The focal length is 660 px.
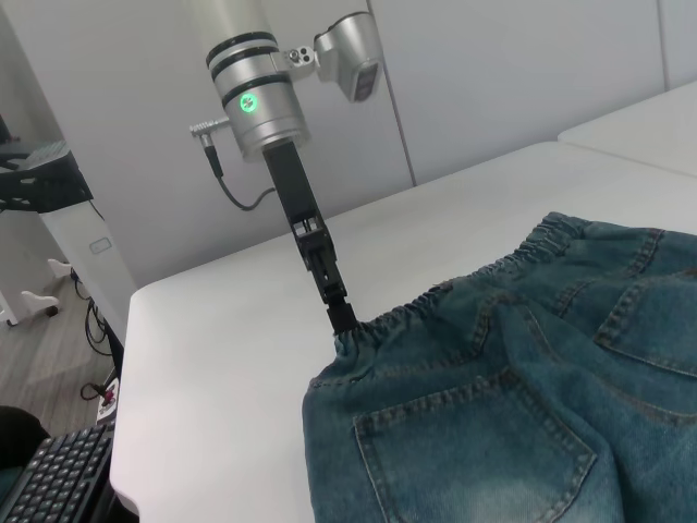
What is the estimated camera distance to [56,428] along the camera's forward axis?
1891 millimetres

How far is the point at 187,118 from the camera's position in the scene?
768mm

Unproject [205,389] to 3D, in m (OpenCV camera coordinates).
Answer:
(-0.124, 0.105, 0.548)

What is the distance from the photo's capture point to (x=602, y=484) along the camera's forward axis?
1.099 feet

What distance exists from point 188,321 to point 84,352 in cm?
181.9

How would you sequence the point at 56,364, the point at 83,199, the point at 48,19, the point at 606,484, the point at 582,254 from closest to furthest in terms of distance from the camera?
the point at 606,484, the point at 582,254, the point at 48,19, the point at 83,199, the point at 56,364

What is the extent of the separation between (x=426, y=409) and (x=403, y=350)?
0.234ft

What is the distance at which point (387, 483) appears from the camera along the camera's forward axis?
0.382 m

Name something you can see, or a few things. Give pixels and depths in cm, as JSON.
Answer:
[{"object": "keyboard", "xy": [48, 478], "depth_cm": 84.4}]

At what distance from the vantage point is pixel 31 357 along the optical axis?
2.427 meters

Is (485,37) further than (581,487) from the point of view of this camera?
Yes

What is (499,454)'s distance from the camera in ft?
1.240

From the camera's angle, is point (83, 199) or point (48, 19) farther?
point (83, 199)

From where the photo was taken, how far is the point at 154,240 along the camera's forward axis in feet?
2.682

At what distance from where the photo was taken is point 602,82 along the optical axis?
34.97 inches

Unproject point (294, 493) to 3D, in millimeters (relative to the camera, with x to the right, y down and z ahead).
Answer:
(-37, 140, 404)

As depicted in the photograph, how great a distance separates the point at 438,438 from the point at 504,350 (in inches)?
3.36

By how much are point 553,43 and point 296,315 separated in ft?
1.649
